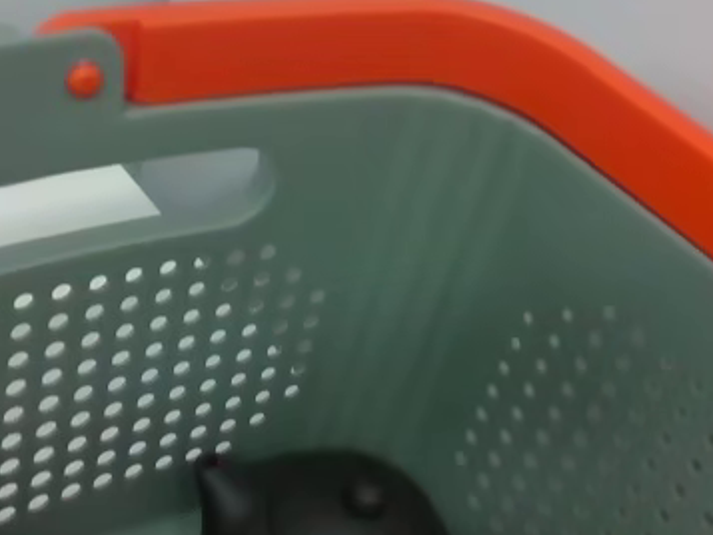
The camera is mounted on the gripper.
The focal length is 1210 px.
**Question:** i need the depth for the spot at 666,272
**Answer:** It's roughly 313 millimeters from the lens.

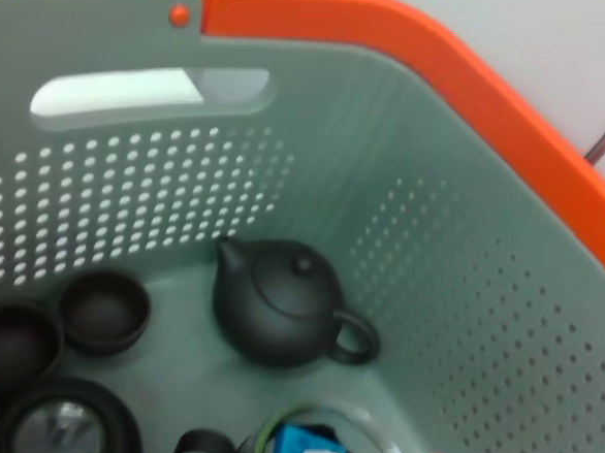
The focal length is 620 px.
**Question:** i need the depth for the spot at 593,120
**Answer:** It's roughly 290 millimeters from the lens.

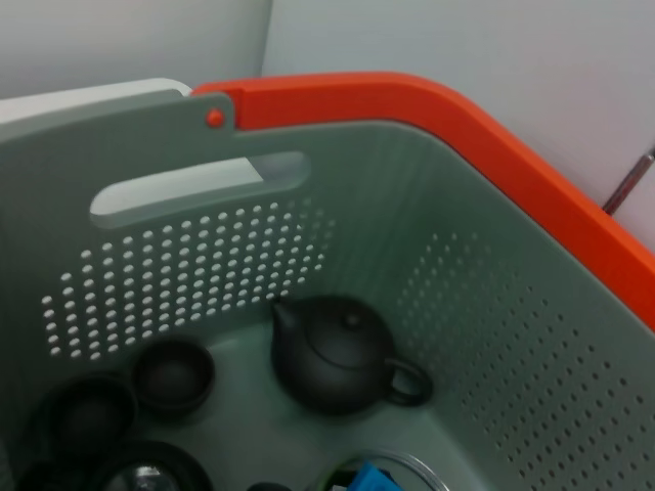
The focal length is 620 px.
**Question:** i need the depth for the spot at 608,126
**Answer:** It's roughly 299 millimeters from the lens.

